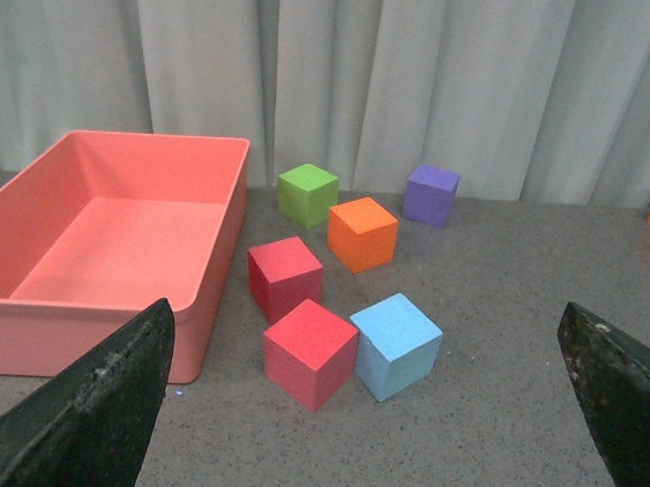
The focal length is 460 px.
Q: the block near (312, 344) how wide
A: about 8.3 cm
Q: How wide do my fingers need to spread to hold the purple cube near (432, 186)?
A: about 6.5 cm
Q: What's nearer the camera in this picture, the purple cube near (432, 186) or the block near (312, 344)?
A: the block
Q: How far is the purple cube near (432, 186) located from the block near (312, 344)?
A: about 33.2 cm
